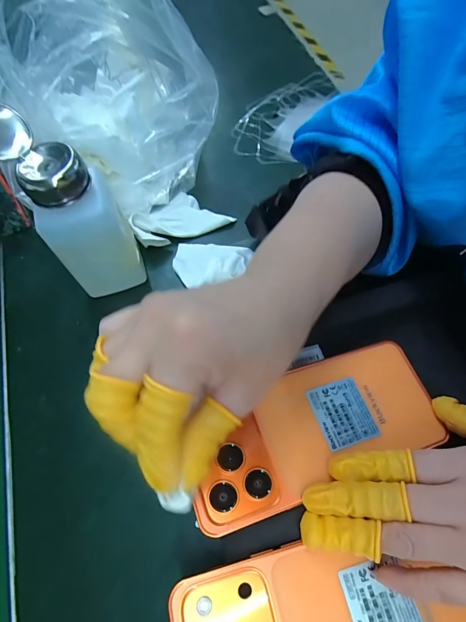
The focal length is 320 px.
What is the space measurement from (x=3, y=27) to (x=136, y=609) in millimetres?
402

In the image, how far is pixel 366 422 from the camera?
0.190m

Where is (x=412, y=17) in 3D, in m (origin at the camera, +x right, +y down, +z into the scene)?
(0.087, -0.136, 0.177)

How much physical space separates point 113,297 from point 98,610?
0.224m

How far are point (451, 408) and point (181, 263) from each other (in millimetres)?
231

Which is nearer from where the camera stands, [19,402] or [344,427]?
[344,427]

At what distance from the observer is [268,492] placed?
0.163 metres

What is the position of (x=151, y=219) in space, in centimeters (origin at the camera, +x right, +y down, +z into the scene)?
(-7.2, -7.4, 30.2)

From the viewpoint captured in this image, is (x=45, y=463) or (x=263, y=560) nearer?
(x=263, y=560)

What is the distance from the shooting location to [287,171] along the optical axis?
0.342 metres

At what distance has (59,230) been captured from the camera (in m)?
0.224

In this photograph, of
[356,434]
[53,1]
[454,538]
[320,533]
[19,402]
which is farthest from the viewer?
[53,1]

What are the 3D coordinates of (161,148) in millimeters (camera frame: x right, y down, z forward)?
(-63, -138, 316)

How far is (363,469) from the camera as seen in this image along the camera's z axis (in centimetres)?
15.9

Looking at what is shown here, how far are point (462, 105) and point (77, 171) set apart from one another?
219mm

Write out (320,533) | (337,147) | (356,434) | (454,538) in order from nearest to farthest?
1. (454,538)
2. (320,533)
3. (356,434)
4. (337,147)

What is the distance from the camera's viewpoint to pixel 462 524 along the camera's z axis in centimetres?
12.6

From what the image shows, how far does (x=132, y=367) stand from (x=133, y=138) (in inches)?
9.77

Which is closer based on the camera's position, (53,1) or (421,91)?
(421,91)

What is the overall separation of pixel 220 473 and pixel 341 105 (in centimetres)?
22.9

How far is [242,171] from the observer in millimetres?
358

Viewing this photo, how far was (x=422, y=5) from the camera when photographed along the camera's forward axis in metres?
0.176

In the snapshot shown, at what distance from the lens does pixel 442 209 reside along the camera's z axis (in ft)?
0.597
